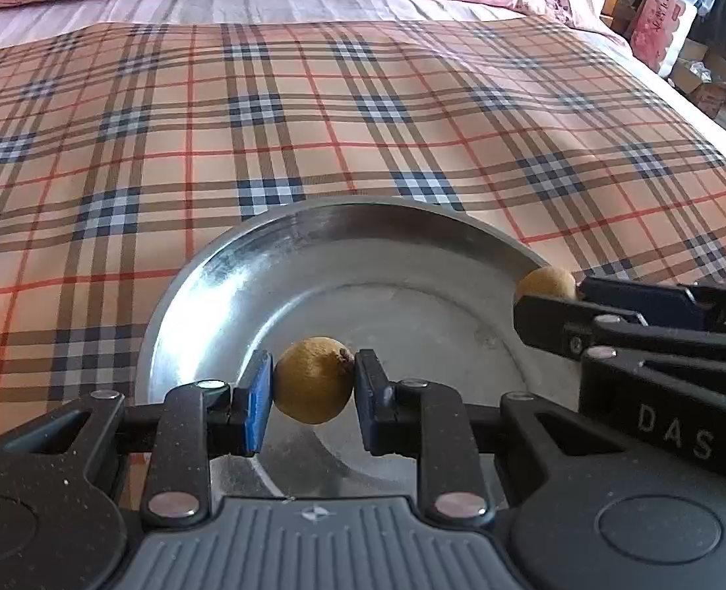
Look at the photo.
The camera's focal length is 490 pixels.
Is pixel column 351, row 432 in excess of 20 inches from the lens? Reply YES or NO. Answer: NO.
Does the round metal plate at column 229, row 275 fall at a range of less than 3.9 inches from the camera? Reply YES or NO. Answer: NO.
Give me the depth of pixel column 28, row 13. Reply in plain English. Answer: It's about 19 inches away.
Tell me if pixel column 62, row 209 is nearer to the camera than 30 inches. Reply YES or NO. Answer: YES.
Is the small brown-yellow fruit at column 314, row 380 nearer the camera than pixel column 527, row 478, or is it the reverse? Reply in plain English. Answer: Closer: pixel column 527, row 478
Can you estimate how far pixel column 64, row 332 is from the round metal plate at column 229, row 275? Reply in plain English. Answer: I'd say 3 inches.
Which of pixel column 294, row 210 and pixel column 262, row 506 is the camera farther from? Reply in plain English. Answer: It would be pixel column 294, row 210.
